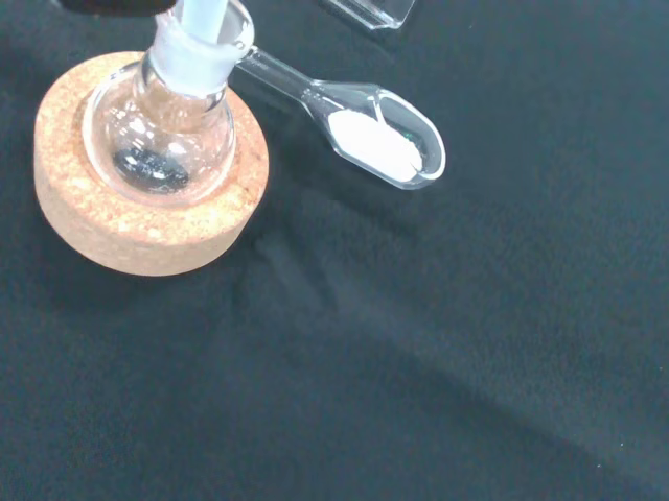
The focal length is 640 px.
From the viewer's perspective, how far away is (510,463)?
265 mm

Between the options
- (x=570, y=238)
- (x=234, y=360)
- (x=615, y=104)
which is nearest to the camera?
(x=234, y=360)

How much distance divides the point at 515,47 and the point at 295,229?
0.209m

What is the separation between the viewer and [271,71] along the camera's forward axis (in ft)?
0.924

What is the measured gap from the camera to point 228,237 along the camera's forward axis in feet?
0.763

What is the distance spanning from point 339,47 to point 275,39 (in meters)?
0.035

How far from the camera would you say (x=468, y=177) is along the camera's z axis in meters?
0.326

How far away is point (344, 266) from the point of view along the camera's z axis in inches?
10.69

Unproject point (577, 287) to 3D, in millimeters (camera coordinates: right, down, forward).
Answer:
(121, 18, 325)

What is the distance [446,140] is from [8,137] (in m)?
0.201

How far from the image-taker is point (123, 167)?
0.213 metres

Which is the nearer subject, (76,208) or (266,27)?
(76,208)

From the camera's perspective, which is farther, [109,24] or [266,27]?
[266,27]

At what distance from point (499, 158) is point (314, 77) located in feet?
0.355

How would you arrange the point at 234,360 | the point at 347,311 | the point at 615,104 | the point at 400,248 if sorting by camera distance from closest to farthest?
the point at 234,360 → the point at 347,311 → the point at 400,248 → the point at 615,104

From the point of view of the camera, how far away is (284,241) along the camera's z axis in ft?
0.868

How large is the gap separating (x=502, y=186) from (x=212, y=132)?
0.173m

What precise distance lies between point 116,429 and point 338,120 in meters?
0.159

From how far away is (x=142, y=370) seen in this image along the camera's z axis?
0.720ft

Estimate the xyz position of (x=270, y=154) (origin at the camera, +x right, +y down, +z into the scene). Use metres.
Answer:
(-0.030, -0.042, 0.280)

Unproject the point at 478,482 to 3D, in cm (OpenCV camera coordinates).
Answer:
(5.6, 9.2, 25.5)

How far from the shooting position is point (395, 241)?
28.9 cm

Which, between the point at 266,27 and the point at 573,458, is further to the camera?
the point at 266,27
